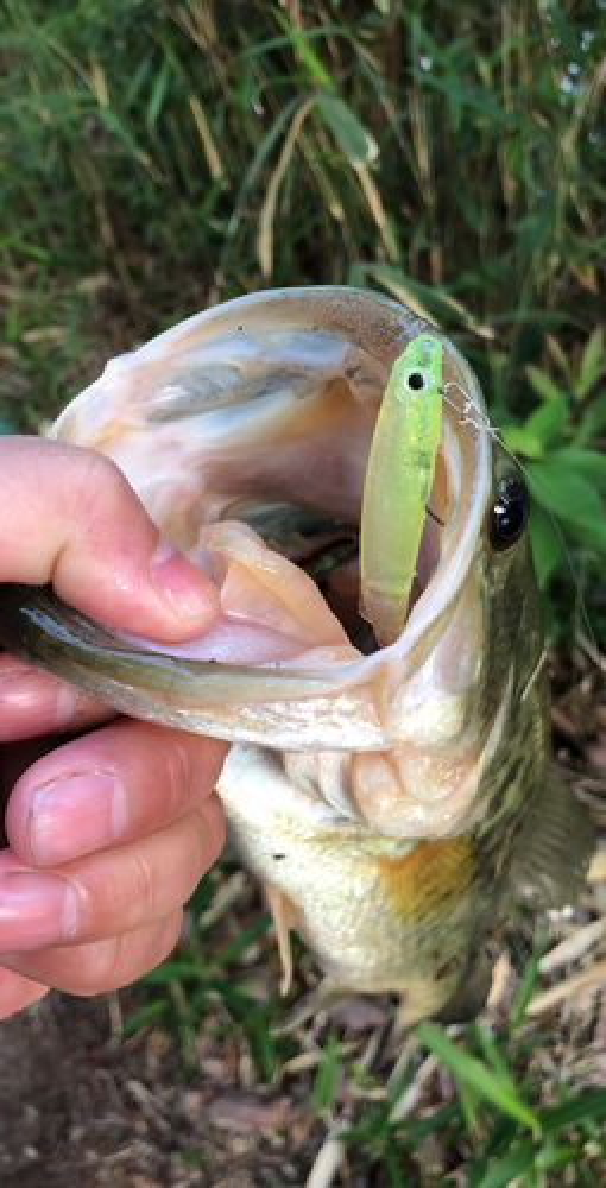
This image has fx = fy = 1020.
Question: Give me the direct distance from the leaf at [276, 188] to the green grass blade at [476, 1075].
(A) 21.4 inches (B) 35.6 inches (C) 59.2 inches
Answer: A

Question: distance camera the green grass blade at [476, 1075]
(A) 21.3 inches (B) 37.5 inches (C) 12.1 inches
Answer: A

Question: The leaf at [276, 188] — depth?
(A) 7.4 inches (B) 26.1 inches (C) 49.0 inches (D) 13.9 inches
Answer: B

